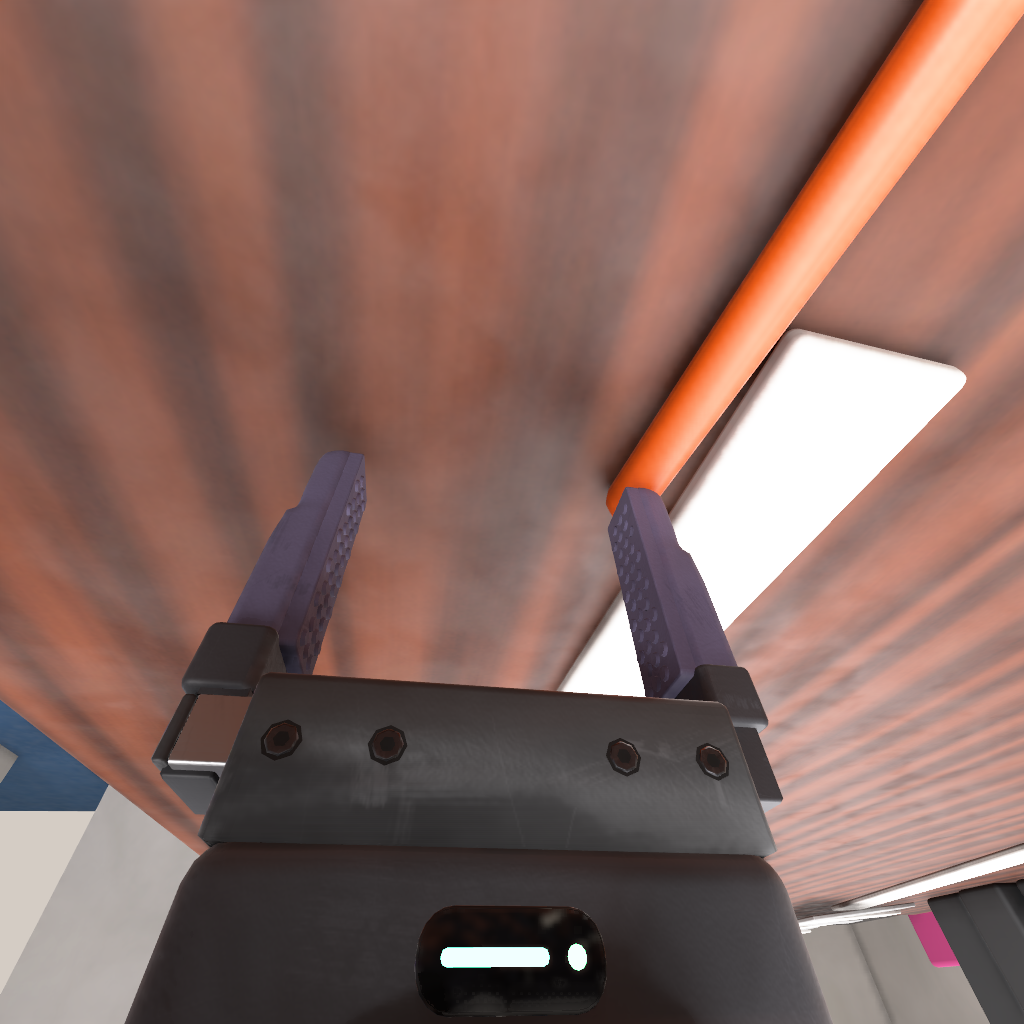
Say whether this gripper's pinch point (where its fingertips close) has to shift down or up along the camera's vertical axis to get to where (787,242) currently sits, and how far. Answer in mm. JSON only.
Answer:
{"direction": "up", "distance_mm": 47}

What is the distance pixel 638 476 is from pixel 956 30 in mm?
91

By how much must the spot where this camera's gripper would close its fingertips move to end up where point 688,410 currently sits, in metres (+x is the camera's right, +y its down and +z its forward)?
(0.047, -0.019, -0.016)

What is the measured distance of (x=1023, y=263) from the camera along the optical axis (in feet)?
0.344

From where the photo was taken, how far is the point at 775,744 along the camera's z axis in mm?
306

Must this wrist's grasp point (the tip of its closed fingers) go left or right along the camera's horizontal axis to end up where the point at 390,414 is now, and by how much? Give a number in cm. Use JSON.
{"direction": "left", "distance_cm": 2.7}

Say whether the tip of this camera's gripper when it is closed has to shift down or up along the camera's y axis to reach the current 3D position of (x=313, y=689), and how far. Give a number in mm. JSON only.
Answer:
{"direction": "down", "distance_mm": 29}

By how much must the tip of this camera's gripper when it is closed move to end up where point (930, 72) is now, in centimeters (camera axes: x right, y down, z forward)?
(6.9, -6.2, -5.7)

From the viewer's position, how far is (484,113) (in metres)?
0.084

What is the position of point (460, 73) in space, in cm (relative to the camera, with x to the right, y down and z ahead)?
(-0.9, -7.4, 8.0)

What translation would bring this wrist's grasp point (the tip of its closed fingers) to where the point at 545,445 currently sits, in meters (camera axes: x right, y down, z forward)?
(0.014, -0.014, 0.004)

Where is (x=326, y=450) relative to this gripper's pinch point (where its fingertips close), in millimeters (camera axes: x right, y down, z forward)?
(-47, -12, 3)

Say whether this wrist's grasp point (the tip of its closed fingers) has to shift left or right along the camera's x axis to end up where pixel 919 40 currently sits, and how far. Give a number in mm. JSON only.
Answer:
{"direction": "right", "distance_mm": 67}

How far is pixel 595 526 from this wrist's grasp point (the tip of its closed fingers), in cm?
4.4

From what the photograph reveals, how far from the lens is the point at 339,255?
9.9 cm

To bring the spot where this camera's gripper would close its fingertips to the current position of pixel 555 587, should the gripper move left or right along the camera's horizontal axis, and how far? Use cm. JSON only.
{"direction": "right", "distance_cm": 2.1}

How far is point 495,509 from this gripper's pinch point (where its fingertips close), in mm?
21

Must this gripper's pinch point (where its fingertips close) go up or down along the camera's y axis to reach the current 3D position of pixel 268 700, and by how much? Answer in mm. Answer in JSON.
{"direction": "down", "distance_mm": 30}
